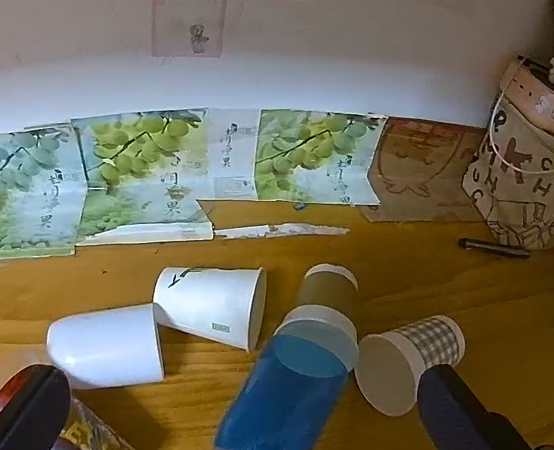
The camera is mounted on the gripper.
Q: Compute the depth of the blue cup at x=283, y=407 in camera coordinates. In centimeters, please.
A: I'd estimate 27.1 cm.
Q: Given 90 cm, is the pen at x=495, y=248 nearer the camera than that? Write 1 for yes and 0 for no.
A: 1
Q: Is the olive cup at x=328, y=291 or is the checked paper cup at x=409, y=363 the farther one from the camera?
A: The olive cup is farther.
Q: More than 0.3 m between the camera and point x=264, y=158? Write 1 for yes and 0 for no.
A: 1
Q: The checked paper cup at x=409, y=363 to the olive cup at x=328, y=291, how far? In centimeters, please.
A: Roughly 9.1 cm.
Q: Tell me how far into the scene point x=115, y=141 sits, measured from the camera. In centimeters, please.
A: Looks like 45.1 cm.
